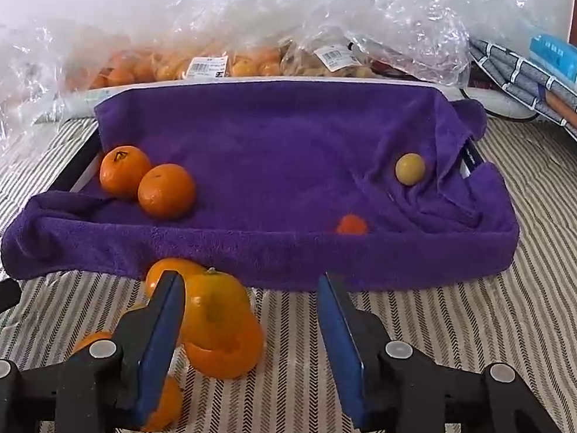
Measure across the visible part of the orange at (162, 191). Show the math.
Physical size ≈ 4.2 cm
Edges: (137, 191), (195, 191)
Size in pixels = 195 - 137 = 58 px
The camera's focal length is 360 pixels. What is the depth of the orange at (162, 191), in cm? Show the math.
Distance = focal length × physical size / size in pixels = 360 × 4.2 / 58 = 26.1 cm
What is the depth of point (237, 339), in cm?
15.4
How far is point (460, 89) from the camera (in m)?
0.34
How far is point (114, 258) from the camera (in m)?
0.22
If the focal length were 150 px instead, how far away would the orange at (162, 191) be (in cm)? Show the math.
Distance = focal length × physical size / size in pixels = 150 × 4.2 / 58 = 10.9 cm
